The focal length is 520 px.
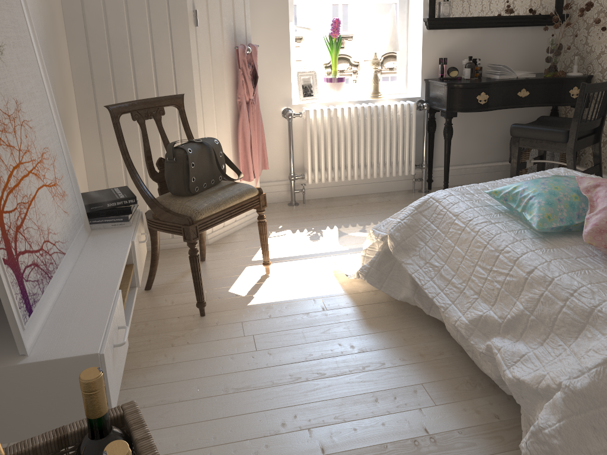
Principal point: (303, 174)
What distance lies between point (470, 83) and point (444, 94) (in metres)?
0.18

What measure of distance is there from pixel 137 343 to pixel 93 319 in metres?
0.73

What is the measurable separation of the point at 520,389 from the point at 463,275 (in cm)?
51

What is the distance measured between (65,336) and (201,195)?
107 cm

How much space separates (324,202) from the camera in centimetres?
373

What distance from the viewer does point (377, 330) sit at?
2113 millimetres

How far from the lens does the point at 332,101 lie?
3.74 metres

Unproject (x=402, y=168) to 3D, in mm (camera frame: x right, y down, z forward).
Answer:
(716, -46, 3772)

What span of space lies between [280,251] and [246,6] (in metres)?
1.45

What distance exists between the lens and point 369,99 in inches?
148

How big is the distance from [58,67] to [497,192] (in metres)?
2.00

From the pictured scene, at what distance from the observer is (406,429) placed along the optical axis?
62.4 inches

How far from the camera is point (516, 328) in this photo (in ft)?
5.01

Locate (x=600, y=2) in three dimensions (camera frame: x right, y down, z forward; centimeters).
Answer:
(200, -117, 353)

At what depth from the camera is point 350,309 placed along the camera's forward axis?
2.28 meters

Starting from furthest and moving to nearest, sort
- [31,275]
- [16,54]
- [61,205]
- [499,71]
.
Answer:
1. [499,71]
2. [61,205]
3. [16,54]
4. [31,275]

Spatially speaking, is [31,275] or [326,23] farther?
[326,23]

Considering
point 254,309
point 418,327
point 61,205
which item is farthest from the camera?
point 254,309

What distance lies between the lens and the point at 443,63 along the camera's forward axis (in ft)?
12.4

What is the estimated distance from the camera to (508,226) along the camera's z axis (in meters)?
1.81

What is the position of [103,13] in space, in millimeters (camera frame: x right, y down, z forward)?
(-1010, -813, 2642)

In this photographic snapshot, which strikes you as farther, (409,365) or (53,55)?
(53,55)
